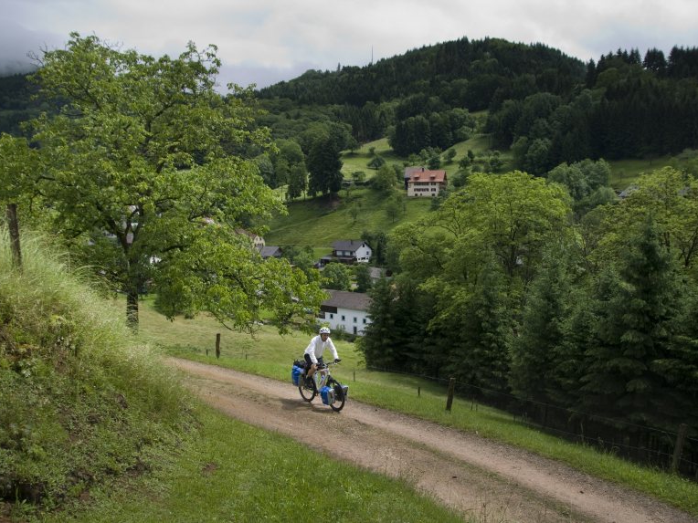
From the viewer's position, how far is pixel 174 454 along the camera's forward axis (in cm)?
759

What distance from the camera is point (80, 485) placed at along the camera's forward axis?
5.86 m

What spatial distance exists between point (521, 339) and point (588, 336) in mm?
3350

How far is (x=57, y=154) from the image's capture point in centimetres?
1391

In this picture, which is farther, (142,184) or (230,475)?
(142,184)

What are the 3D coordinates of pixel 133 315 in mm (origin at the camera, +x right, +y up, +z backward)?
(-5498, -1378, -12861)

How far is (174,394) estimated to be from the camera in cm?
883

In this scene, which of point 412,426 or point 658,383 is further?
point 658,383

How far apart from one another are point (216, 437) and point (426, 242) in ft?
99.2

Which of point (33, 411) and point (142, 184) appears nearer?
point (33, 411)

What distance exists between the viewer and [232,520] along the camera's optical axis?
6.15 meters

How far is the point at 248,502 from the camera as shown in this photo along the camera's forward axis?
21.7ft

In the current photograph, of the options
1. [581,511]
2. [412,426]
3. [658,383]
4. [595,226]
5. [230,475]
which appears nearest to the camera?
[230,475]

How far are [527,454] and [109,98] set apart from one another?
15437mm

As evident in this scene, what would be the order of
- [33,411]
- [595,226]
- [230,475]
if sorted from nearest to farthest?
[33,411] < [230,475] < [595,226]

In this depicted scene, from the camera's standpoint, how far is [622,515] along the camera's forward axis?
872 centimetres

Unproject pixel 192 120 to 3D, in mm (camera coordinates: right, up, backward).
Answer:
(-5077, 4558, -16306)

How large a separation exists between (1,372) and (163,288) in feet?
24.0

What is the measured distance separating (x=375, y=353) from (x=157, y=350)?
2887 cm

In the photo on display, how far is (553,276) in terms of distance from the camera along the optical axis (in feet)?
76.4

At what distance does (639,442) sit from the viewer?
1861cm

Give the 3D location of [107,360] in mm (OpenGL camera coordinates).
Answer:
(-3878, -1598, -8077)

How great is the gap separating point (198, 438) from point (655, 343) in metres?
16.9
